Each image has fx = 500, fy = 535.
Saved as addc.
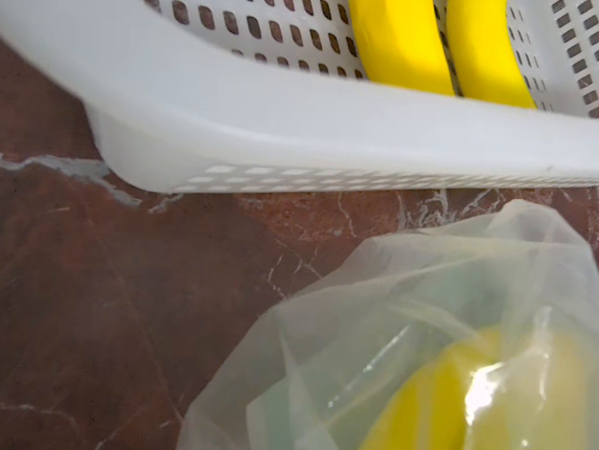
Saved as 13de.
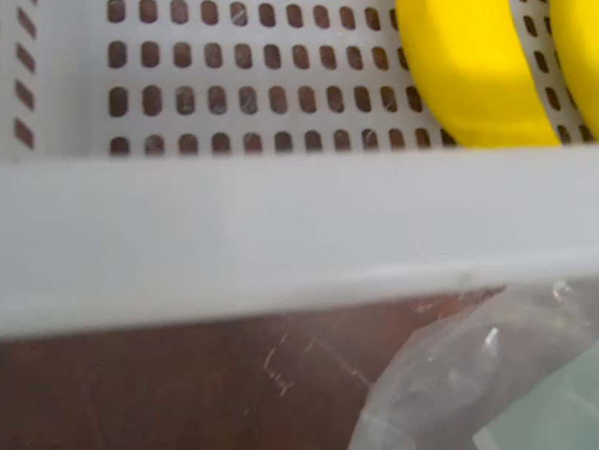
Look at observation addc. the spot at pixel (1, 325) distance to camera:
5 inches.
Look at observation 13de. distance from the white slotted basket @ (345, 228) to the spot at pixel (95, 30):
6 inches.
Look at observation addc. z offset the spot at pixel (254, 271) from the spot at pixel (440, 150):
4 inches.
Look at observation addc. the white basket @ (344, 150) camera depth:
3 inches.
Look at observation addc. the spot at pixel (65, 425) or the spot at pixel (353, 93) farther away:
The spot at pixel (65, 425).
